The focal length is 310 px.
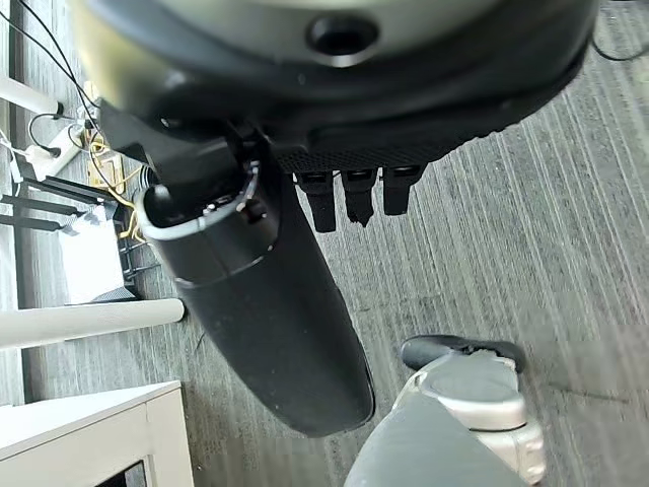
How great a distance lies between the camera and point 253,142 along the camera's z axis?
0.204 ft

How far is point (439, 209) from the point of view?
0.611 m

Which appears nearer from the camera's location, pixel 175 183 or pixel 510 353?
pixel 175 183

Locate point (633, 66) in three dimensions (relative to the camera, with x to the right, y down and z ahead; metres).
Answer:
(0.547, -0.332, 0.521)

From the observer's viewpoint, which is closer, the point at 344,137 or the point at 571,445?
the point at 344,137

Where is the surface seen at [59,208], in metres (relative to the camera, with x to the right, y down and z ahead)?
(-0.772, -0.134, 0.890)

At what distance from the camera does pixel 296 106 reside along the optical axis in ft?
0.184

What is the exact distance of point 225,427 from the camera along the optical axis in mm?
760

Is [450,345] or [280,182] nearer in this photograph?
[280,182]

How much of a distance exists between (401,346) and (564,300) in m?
0.297

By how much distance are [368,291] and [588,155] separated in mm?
465

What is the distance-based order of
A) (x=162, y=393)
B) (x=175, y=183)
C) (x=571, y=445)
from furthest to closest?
1. (x=162, y=393)
2. (x=571, y=445)
3. (x=175, y=183)

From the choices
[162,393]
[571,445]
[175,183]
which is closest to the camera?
[175,183]

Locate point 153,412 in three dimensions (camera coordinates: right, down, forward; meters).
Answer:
(-0.385, 0.359, 0.693)

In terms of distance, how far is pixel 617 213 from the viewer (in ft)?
1.697

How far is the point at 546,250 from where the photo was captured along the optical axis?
547 mm

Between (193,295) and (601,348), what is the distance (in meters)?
0.684

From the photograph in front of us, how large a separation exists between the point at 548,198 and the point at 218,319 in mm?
654

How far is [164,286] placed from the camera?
0.835 metres

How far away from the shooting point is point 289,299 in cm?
7.3

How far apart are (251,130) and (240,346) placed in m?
0.051

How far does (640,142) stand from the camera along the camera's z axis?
1.681 ft

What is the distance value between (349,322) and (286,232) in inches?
1.46
